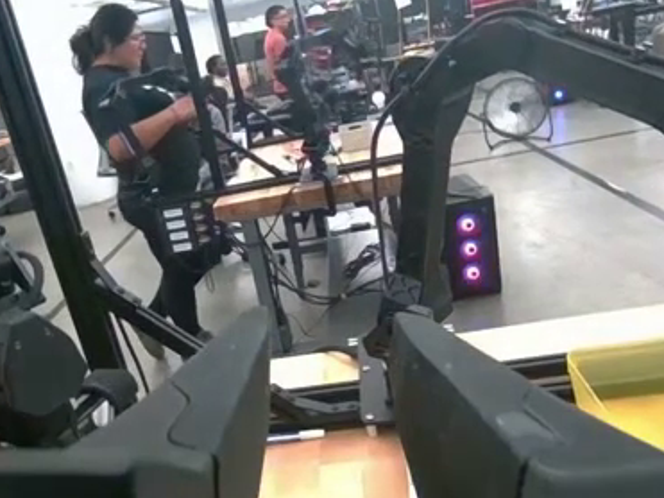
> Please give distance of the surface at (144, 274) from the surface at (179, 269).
Approximately 153.6 cm.
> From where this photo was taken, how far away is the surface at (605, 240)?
Approximately 321.4 cm.
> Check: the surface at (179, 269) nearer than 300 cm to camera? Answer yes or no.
Yes.
